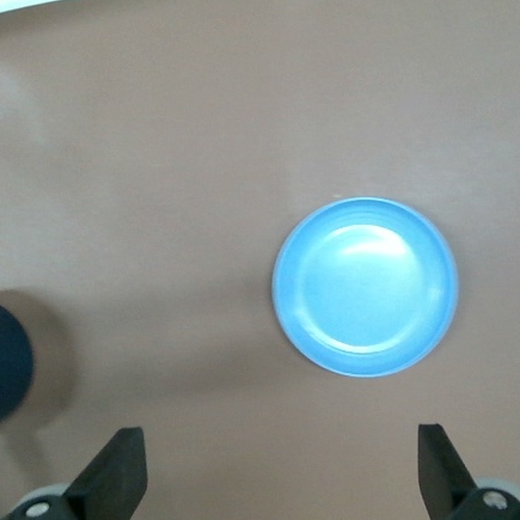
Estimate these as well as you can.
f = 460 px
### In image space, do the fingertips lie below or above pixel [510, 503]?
Above

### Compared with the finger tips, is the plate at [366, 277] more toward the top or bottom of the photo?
Top

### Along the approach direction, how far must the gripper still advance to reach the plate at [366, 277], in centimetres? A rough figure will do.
36 cm

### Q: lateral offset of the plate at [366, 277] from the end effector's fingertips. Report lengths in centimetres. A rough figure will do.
Right: 7 cm

